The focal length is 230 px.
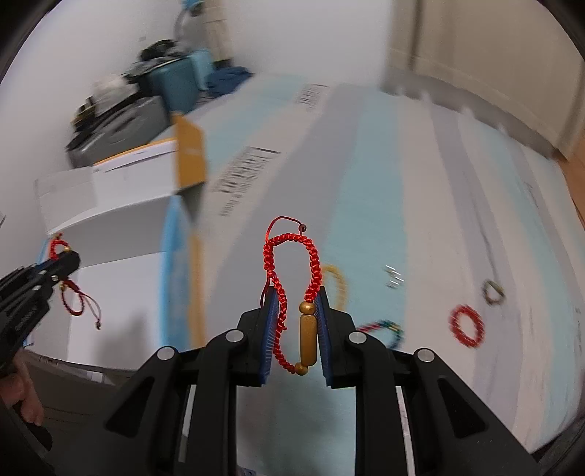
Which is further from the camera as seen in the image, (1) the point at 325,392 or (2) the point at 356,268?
(2) the point at 356,268

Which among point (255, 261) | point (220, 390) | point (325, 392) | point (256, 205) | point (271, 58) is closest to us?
point (220, 390)

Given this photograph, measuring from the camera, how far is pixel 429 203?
0.45 meters

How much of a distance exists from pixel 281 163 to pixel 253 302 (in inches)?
13.79

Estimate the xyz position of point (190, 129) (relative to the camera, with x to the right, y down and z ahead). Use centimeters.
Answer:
(-19.5, -19.5, 33.7)

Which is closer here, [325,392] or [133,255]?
[325,392]

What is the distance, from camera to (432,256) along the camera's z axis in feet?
1.17

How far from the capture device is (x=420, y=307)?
299mm

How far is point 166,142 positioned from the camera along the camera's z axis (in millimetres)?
432

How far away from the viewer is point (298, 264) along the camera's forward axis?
1.143 ft

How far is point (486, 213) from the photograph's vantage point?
433 millimetres

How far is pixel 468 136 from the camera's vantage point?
667mm

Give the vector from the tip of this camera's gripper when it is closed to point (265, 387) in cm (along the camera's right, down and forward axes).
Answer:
(-4.4, 15.2, 11.0)

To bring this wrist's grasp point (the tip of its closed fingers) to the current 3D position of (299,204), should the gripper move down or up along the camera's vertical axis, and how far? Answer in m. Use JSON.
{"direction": "up", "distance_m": 0.103}

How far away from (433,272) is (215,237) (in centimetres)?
38.4

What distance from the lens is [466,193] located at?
0.48 meters

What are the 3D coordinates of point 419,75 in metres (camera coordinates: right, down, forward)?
(0.586, -0.789, 0.761)

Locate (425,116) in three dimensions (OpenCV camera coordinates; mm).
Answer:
(520, -500, 724)

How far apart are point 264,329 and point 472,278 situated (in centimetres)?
41.2

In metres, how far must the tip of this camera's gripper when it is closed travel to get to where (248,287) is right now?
0.21

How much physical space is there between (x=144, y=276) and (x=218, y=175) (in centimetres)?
28.7

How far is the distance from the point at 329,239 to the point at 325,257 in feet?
0.12

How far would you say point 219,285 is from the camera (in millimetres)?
324

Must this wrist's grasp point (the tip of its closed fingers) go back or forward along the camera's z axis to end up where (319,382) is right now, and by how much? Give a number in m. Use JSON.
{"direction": "forward", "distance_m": 0.115}

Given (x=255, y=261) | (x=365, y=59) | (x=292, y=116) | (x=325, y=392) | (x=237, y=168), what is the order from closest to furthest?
(x=325, y=392) → (x=255, y=261) → (x=237, y=168) → (x=292, y=116) → (x=365, y=59)

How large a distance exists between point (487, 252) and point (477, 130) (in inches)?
29.34
